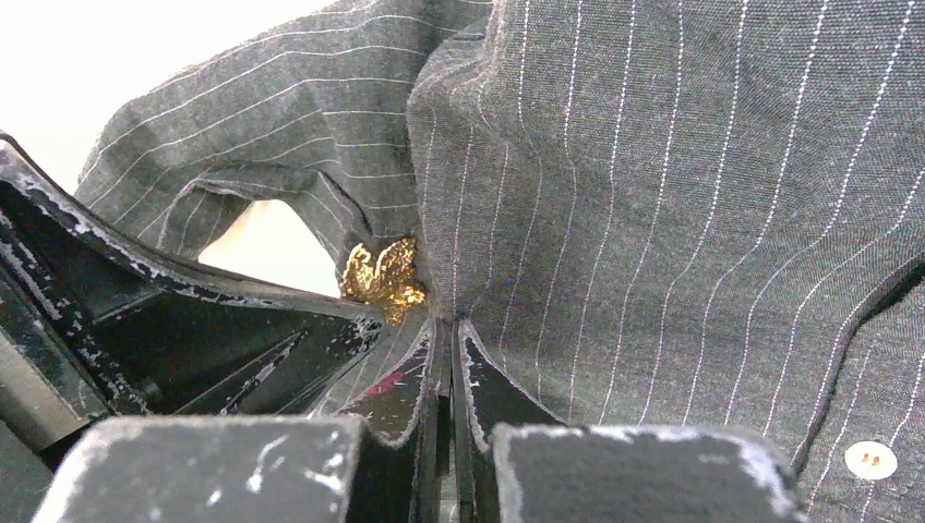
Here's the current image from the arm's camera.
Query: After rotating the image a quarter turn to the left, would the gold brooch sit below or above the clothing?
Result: Below
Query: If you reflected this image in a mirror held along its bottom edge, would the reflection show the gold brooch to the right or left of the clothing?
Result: Left
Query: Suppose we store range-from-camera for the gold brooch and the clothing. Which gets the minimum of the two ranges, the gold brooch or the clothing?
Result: The clothing
